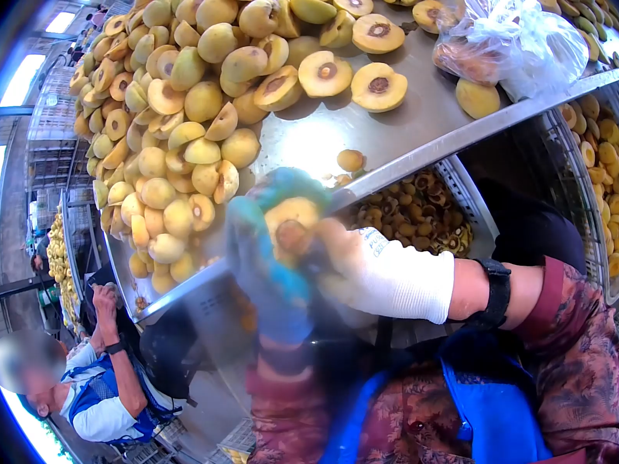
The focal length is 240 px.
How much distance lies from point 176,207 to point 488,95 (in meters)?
0.468

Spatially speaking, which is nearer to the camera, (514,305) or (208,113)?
(514,305)

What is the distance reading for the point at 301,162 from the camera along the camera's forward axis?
0.308m

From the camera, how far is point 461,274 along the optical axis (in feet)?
0.506

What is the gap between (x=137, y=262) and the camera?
0.502 meters

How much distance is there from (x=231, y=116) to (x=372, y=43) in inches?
8.38

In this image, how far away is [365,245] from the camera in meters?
0.178

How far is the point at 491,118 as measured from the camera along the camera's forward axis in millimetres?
175

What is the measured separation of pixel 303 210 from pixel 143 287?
24.22 inches

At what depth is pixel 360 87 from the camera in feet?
0.762

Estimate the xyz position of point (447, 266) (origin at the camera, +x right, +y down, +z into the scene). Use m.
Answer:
(0.108, 0.027, 0.162)

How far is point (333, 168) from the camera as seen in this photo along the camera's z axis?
292mm

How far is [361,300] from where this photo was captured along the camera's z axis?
0.574ft

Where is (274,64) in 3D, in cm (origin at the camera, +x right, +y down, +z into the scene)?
(-5.2, -22.0, 25.5)

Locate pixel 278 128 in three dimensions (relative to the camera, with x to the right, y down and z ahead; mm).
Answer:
(-47, -148, 317)

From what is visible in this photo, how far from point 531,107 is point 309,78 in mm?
275

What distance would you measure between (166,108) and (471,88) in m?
0.421

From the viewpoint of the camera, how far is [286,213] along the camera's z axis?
19.1cm

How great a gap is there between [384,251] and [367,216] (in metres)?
0.361
